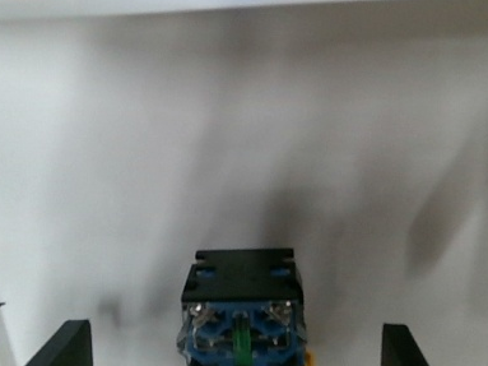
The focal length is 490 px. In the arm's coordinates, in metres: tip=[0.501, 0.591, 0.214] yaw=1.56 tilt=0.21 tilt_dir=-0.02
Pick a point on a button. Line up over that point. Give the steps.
Button: at (241, 337)
Spot straight below the gripper: (240, 333)
Error right in the picture: about 0.002 m
Error up in the picture: about 0.015 m
Picture right, in the arm's axes = (cos(yaw), sin(yaw)) = (cos(1.56), sin(1.56)) = (0.011, 1.000)
Picture up, in the arm's axes = (-sin(yaw), cos(yaw)) = (-1.000, 0.011)
Move = error right * picture right + error up * picture up = 0.002 * (0.011, 1.000) + 0.015 * (-1.000, 0.011) = (-0.015, 0.002) m
Target = tip + move = (0.501, 0.591) + (-0.015, 0.002) = (0.486, 0.593) m
Distance to move = sqrt((-0.015)^2 + 0.002^2) = 0.015 m
Already lined up (within 0.02 m)? 0.015 < 0.02, so yes
